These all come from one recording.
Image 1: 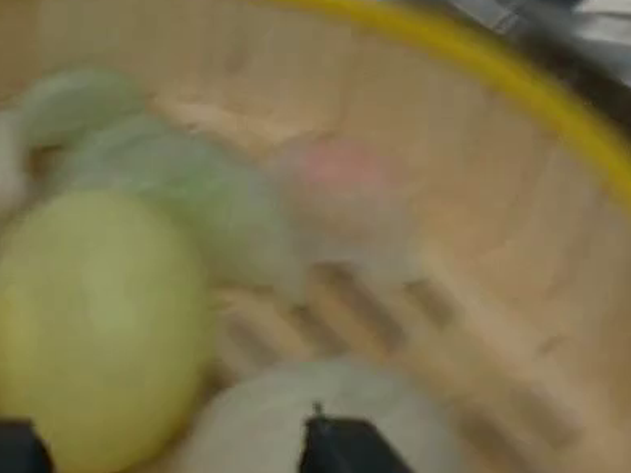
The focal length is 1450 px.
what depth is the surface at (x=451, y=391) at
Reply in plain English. 32.4 cm.
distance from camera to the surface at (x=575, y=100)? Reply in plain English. It's roughly 34.2 cm from the lens.
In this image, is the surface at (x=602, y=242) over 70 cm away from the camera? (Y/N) N
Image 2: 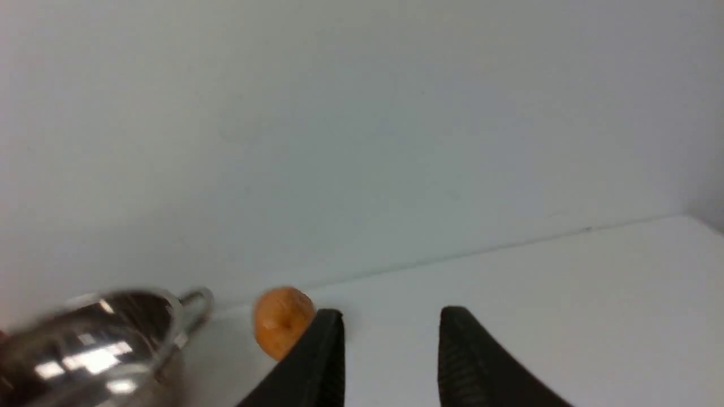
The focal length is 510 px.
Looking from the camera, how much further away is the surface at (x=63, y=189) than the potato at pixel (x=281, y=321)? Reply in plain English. Close to 11.0 cm.
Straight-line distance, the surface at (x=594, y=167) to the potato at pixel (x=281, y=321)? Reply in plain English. Roughly 36.6 cm in a straight line.
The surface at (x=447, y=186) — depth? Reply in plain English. I'd estimate 56.8 cm.
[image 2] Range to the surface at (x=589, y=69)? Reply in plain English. Maybe 51.3 cm.
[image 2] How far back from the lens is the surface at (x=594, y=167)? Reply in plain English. That's 55.6 cm.
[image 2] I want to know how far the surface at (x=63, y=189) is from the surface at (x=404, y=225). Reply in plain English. roughly 38.6 cm
